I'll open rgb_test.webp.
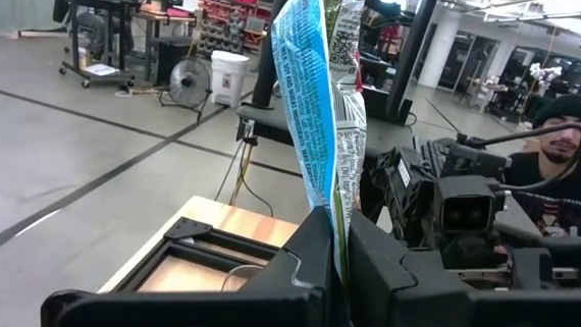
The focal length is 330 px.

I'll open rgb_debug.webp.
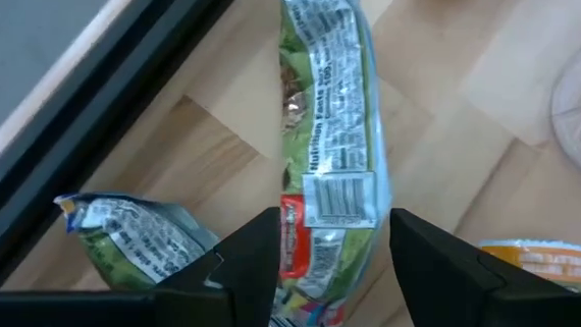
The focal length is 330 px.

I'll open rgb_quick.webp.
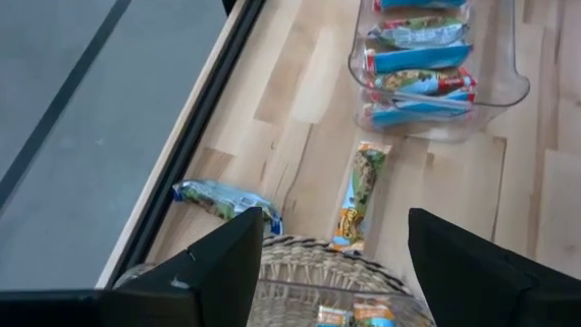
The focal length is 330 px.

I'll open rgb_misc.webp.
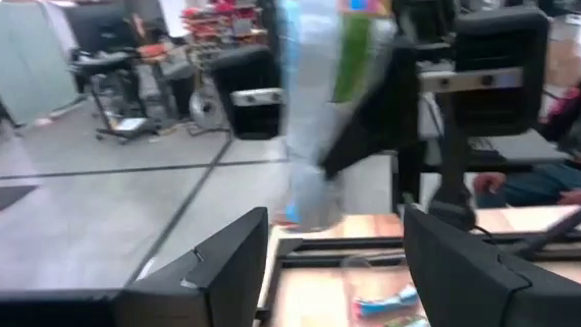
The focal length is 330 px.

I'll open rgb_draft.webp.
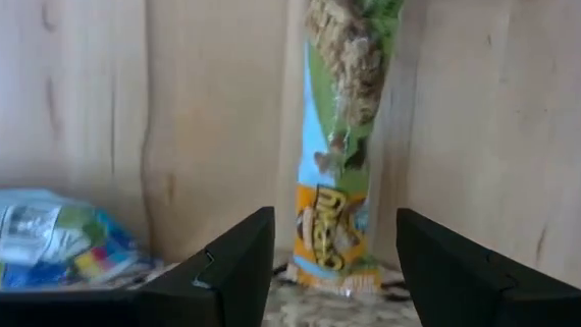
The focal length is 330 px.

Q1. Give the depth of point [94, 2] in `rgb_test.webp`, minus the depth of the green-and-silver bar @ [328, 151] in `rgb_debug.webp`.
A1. 336 centimeters

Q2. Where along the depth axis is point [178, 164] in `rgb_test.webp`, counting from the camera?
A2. 257 centimeters

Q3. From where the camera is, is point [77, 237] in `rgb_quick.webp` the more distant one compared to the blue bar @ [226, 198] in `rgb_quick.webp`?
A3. yes

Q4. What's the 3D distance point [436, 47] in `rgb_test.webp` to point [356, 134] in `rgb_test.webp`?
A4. 522 centimeters

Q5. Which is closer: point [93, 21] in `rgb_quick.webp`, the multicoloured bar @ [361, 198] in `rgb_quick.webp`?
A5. the multicoloured bar @ [361, 198] in `rgb_quick.webp`

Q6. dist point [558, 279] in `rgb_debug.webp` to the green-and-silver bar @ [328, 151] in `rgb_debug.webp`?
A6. 9 centimeters

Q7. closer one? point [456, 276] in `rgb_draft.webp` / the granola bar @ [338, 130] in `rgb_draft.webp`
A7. point [456, 276] in `rgb_draft.webp`

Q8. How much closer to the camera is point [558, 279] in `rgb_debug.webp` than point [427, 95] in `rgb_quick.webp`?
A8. 28 centimeters

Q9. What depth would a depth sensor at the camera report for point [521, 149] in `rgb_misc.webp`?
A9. 88 centimeters

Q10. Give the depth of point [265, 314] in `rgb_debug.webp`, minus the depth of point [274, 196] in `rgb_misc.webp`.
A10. -252 centimeters

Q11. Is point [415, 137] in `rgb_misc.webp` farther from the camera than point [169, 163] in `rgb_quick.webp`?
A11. no

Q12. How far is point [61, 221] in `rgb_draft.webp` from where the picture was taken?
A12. 13 centimeters

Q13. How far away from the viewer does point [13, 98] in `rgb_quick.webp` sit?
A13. 159 centimeters

